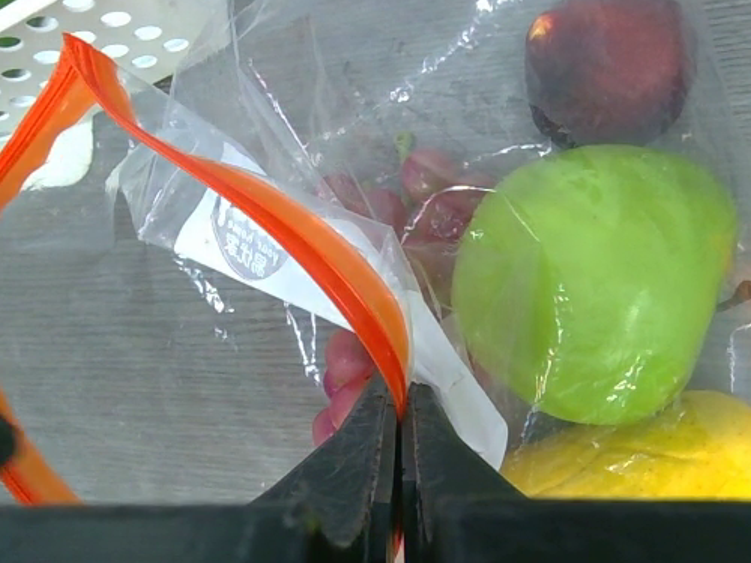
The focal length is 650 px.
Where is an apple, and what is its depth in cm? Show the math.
Pixel: (597, 246)
Endpoints: (540, 409), (633, 148)
Size in pixels = √((633 - 540)² + (409 - 148)²) = 277 px
Actual size ≈ 7.2 cm
Depth = focal length × actual size / size in pixels = 650 × 7.2 / 277 = 16.9 cm
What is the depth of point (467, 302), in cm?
17.6
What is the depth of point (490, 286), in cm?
17.2
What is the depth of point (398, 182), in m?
0.240
